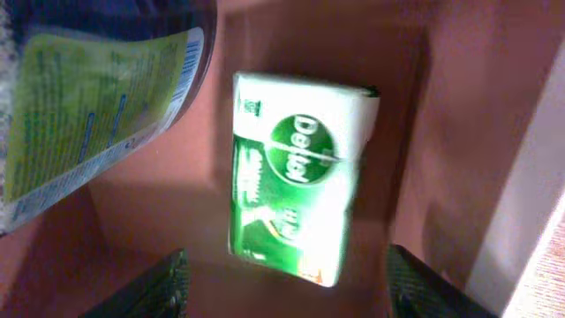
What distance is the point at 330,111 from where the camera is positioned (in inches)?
4.25

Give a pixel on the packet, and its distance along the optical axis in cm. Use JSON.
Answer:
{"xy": [296, 177], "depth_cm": 12.2}

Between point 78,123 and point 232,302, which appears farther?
point 232,302

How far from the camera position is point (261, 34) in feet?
0.430

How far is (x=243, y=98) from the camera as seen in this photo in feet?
0.380

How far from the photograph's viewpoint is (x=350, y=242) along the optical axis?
17.1 cm

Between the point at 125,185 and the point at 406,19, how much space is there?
0.185 m

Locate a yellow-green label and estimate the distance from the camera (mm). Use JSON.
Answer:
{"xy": [89, 98], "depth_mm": 74}

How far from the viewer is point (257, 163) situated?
0.124m

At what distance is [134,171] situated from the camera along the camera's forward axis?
182 millimetres

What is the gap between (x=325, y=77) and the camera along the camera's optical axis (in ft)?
0.439

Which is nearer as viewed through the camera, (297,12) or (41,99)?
(41,99)

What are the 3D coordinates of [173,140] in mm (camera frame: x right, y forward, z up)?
(-62, 166, 10)

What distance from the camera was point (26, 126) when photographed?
61mm

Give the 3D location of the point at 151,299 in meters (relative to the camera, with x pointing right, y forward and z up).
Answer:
(-0.032, 0.071, -0.035)

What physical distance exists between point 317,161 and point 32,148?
89mm

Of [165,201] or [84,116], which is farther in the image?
[165,201]

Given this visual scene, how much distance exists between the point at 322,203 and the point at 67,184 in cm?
9.1
